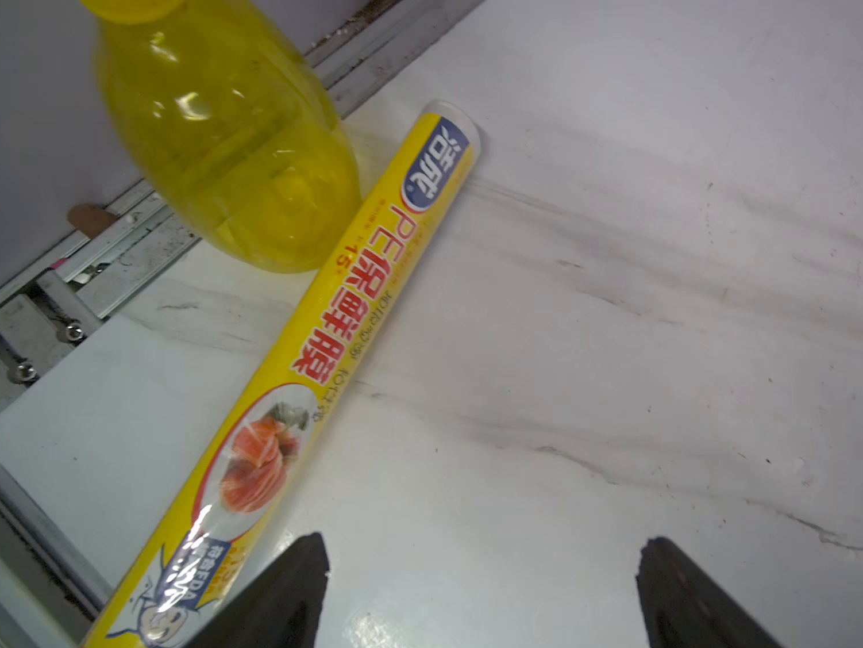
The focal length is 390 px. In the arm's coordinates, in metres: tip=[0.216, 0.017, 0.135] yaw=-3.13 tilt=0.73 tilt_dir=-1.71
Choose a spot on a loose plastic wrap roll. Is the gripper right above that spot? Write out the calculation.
Loose plastic wrap roll: at (315, 352)
Going straight down, the gripper lands at: (460, 498)
Error right in the picture ≈ -0.071 m
Error up in the picture ≈ 0.065 m
Picture right, in the arm's axes = (cos(yaw), sin(yaw)) = (cos(-3.13), sin(-3.13)) = (-1.000, -0.012)
Picture up, in the arm's axes = (-sin(yaw), cos(yaw)) = (0.012, -1.000)
Move = error right · picture right + error up · picture up = -0.071 · (-1.000, -0.012) + 0.065 · (0.012, -1.000) = (0.072, -0.064) m
Goal = tip + move = (0.216, 0.017) + (0.072, -0.064) = (0.288, -0.047) m
Length of the move = √(0.072² + (-0.064)²) = 0.096 m
Lined up (within 0.02 m)? 0.096 ≥ 0.02, so no
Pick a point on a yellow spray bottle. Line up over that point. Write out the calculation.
Yellow spray bottle: at (226, 138)
Going straight down, the gripper lands at: (460, 498)
Error right in the picture ≈ -0.094 m
Error up in the picture ≈ 0.127 m
Picture right, in the arm's axes = (cos(yaw), sin(yaw)) = (cos(-3.13), sin(-3.13)) = (-1.000, -0.012)
Picture up, in the arm's axes = (-sin(yaw), cos(yaw)) = (0.012, -1.000)
Move = error right · picture right + error up · picture up = -0.094 · (-1.000, -0.012) + 0.127 · (0.012, -1.000) = (0.096, -0.126) m
Goal = tip + move = (0.216, 0.017) + (0.096, -0.126) = (0.312, -0.109) m
Length of the move = √(0.096² + (-0.126)²) = 0.158 m
Lined up already (within 0.02 m)? 0.158 ≥ 0.02, so no
